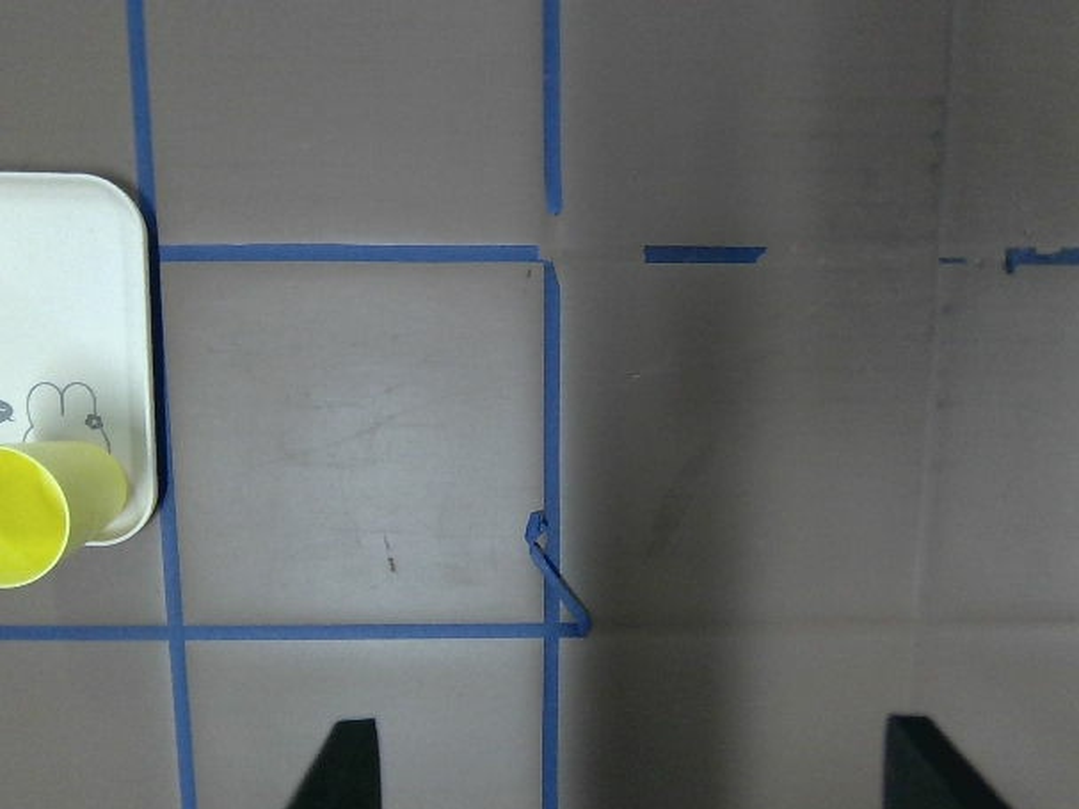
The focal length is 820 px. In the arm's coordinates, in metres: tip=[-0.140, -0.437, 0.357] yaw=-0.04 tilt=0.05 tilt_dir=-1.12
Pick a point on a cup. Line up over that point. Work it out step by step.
Cup: pixel (64, 489)
Where the gripper would land: (579, 434)
Offset right in the picture ≈ -0.272 m
Offset up in the picture ≈ -0.013 m
Picture right, in the arm's axes = (cos(yaw), sin(yaw)) = (cos(-0.04), sin(-0.04)) = (0.999, -0.040)
Picture up, in the arm's axes = (-sin(yaw), cos(yaw)) = (0.040, 0.999)
Move = offset right · picture right + offset up · picture up = -0.272 · (0.999, -0.040) + (-0.013) · (0.040, 0.999) = (-0.272, -0.002) m
New position = tip + move = (-0.140, -0.437) + (-0.272, -0.002) = (-0.412, -0.439) m
Distance to move = √((-0.272)² + (-0.002)²) = 0.272 m
Already lined up (within 0.02 m)? 0.272 ≥ 0.02, so no
